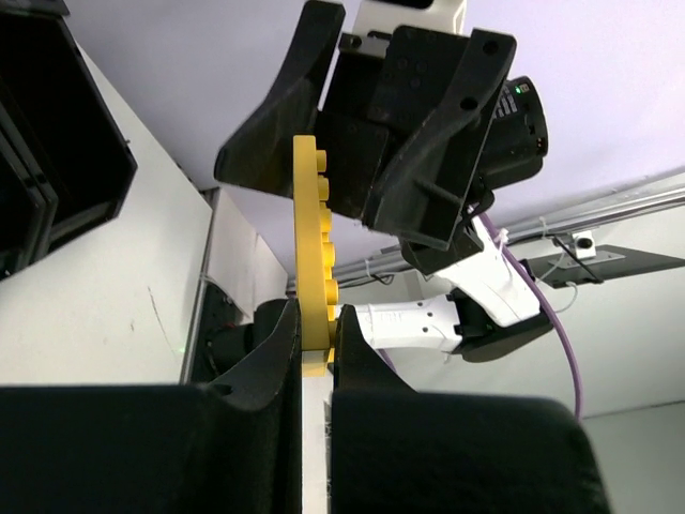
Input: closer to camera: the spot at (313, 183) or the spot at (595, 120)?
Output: the spot at (313, 183)
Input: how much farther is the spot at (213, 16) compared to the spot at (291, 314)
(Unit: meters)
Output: 0.360 m
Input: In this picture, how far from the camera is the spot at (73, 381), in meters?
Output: 0.363 m
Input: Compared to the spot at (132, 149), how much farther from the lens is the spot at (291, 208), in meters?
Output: 0.236 m
